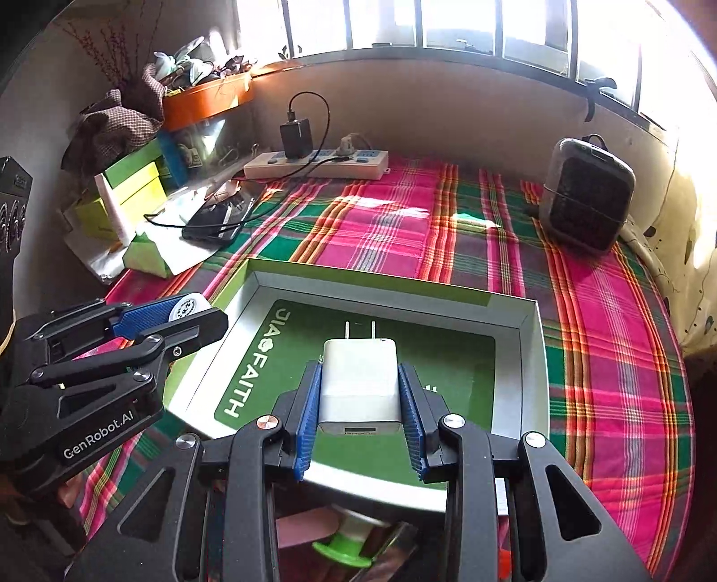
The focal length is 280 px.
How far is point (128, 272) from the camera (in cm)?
29.6
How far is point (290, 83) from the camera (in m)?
0.44
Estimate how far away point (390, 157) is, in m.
0.45
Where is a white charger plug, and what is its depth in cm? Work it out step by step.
Position in the image: (359, 401)
Opposite edges: (322, 377), (398, 378)
Apparent size = sqrt((398 - 322)**2 + (378 - 377)**2) = 76 px
Real size ~ 3.0 cm
Depth = focal length * real size / apparent size = 280 * 3.0 / 76 = 11.1 cm
